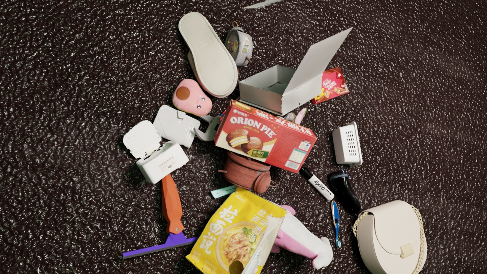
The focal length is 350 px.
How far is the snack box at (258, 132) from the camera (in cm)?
89.1
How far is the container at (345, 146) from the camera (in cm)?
104.2
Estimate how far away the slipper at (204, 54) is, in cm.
96.1
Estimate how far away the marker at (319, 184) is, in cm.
101.4
